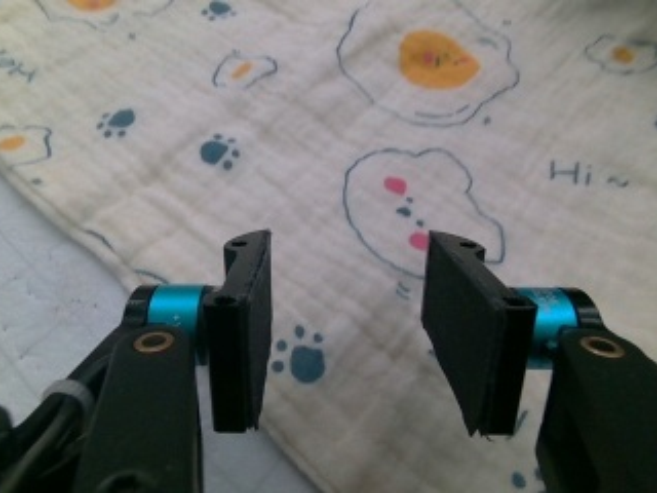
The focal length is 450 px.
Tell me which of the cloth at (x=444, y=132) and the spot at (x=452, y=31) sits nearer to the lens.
the cloth at (x=444, y=132)
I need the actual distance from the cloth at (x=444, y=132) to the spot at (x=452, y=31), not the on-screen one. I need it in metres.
around 0.071 metres
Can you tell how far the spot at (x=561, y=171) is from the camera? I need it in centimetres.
around 16.3 centimetres
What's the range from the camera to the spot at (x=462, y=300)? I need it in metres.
around 0.083 metres
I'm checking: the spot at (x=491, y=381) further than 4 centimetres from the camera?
yes
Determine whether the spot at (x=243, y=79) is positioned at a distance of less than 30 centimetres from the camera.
yes
